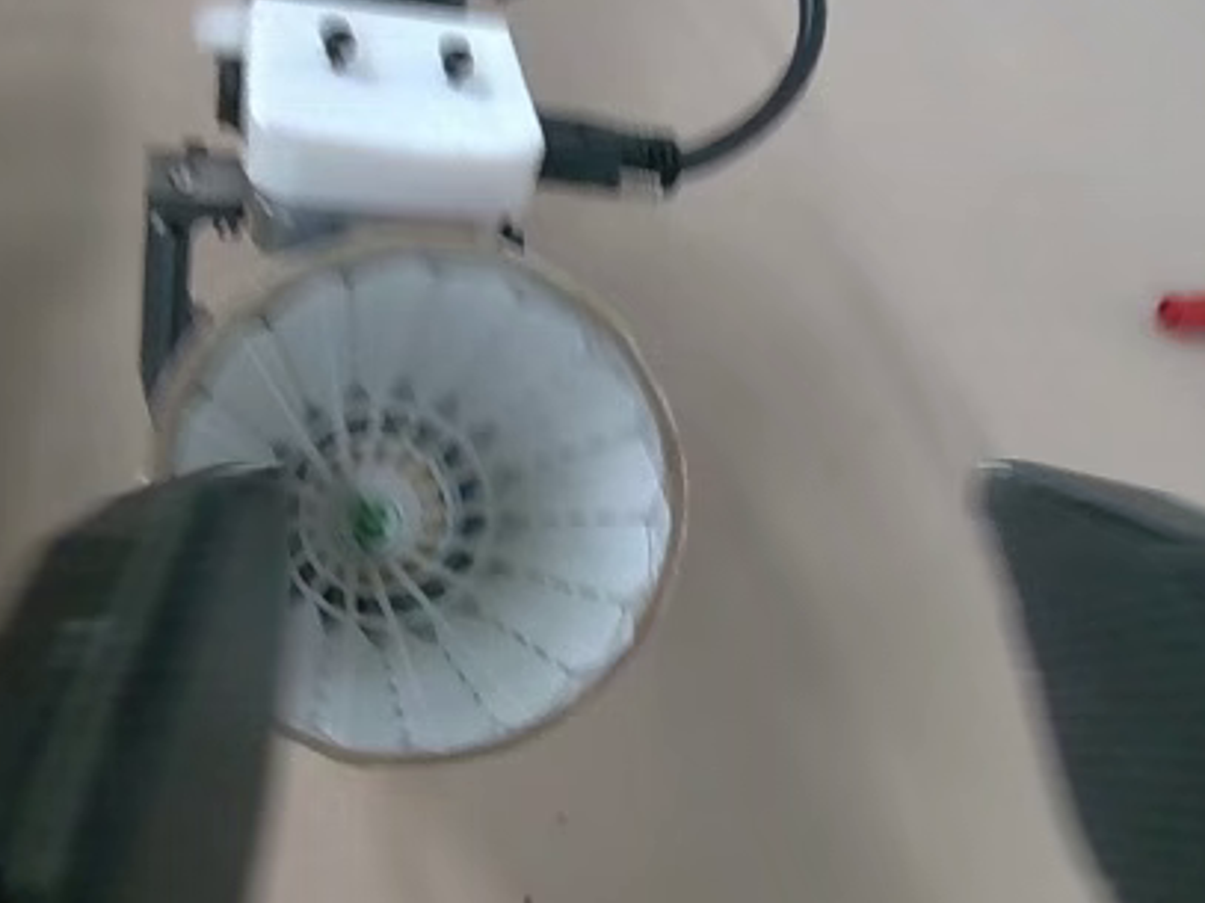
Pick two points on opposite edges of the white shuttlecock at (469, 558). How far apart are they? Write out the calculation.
Physical size: about 6.6 cm
Edge pixels: (332, 261), (544, 721)
Size in pixels = sqrt((544 - 332)^2 + (721 - 261)^2) = 507 px
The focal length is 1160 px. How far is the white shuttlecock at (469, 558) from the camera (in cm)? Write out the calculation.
Distance = focal length * physical size / size in pixels = 1160 * 6.6 / 507 = 15.1 cm
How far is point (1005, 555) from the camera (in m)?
0.10
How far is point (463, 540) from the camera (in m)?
0.17
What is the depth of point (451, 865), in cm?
24.8
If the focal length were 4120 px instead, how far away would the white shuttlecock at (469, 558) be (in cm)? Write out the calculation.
Distance = focal length * physical size / size in pixels = 4120 * 6.6 / 507 = 53.6 cm
